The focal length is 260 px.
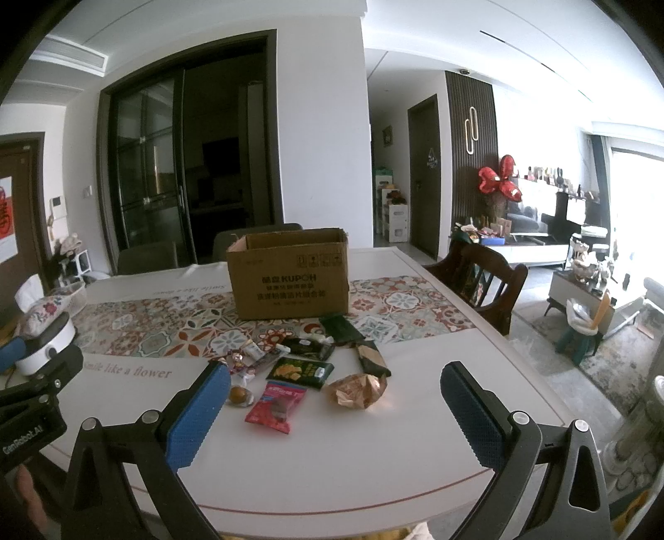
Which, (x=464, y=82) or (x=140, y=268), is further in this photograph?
(x=464, y=82)

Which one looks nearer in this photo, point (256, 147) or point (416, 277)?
point (416, 277)

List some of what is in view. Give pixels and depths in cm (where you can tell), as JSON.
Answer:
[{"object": "round brown sweet", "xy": [239, 395], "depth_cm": 30.7}, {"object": "red packet", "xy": [276, 401], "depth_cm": 29.0}, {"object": "green packet", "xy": [301, 372], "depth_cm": 35.0}, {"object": "wooden chair", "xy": [482, 287]}, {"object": "crumpled brown wrapper", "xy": [358, 391], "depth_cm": 29.0}, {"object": "open cardboard box", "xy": [289, 274], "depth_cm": 46.7}]

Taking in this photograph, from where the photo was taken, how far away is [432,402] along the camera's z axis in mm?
294

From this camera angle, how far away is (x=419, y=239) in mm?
3473

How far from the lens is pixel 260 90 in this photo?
1356mm

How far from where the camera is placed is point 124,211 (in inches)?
58.58

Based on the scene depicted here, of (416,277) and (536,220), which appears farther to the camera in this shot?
(536,220)

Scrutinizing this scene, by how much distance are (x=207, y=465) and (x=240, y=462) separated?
0.042 metres

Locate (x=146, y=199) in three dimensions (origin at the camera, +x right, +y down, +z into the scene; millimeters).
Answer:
(-1474, -670, 1501)

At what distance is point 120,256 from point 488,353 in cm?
138.7

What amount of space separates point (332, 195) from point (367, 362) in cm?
142.2

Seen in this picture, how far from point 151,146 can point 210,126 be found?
503mm

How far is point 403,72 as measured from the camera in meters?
2.116

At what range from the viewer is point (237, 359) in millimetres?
372

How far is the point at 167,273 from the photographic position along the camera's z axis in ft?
2.766

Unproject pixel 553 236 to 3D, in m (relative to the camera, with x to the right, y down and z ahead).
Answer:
(3.018, -0.685, 2.543)

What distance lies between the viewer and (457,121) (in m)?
2.085
